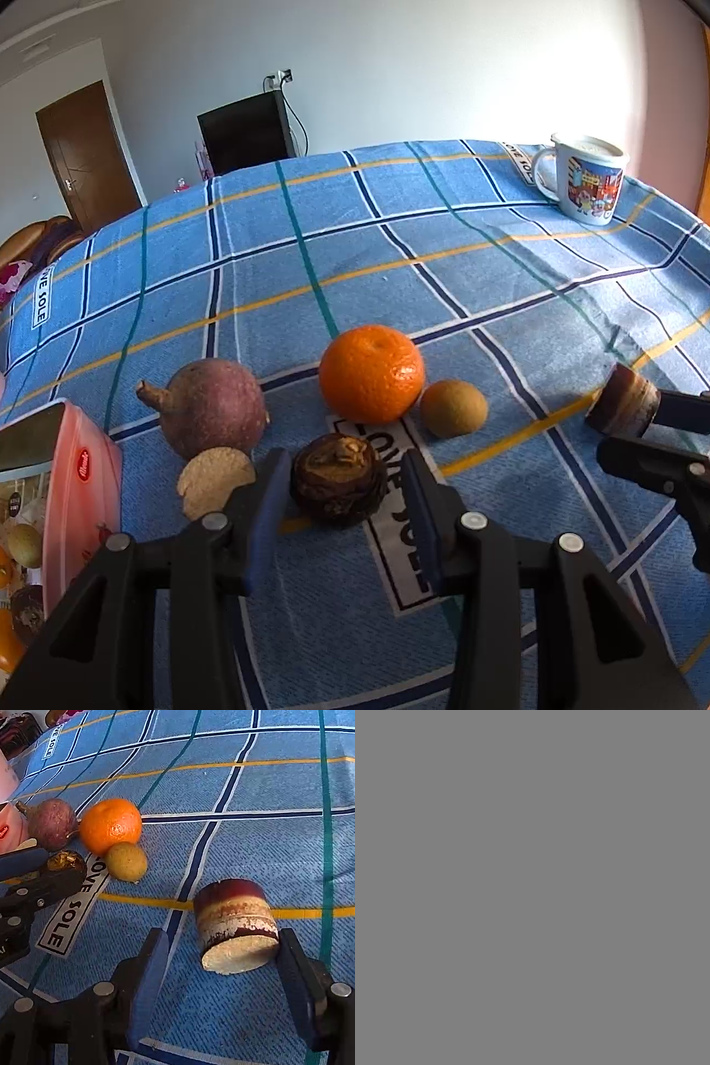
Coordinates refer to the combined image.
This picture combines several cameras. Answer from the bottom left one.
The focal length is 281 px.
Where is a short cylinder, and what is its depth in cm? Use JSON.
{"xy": [237, 925], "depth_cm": 10.3}
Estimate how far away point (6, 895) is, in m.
0.116
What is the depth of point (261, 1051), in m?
0.091
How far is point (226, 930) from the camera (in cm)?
10.3
